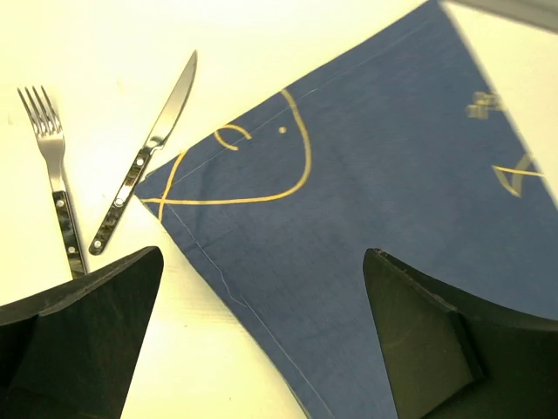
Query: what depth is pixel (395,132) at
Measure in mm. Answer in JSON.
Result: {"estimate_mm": 401}
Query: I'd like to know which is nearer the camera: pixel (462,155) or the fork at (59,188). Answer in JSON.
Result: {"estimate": "fork at (59,188)"}
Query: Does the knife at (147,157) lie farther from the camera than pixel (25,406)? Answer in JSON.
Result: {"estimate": true}
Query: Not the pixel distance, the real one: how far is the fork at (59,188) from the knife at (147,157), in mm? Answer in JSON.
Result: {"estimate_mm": 89}
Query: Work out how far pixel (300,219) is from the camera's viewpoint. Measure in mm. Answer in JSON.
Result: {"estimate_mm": 378}
